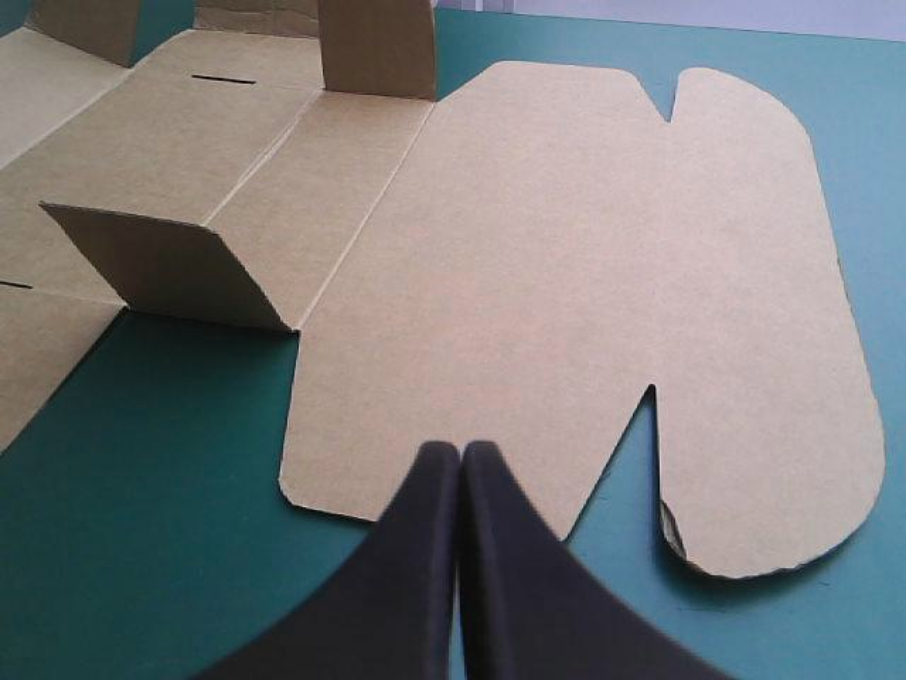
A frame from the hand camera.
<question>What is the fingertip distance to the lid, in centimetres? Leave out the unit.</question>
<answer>29.8</answer>
